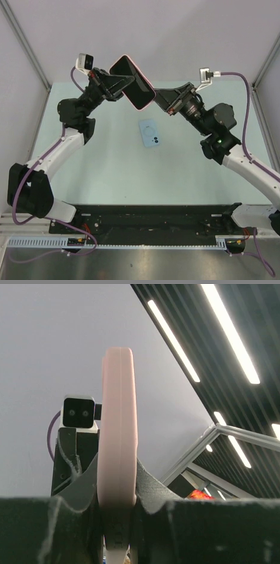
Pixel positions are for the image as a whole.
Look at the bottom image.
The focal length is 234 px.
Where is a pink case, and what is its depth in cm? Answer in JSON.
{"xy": [118, 432], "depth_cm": 7.7}
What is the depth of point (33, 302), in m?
0.692
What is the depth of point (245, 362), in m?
2.209
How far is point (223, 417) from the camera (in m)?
3.272
